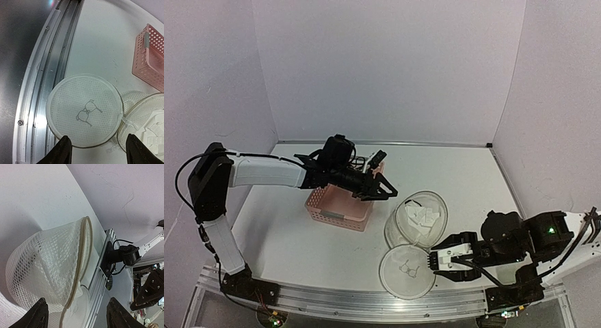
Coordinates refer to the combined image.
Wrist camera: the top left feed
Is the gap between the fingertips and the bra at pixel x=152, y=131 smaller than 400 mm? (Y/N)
Y.
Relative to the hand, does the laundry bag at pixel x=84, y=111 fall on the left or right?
My answer: left.
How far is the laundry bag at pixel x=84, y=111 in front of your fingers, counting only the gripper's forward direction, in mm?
Roughly 132 mm ahead of the tips.
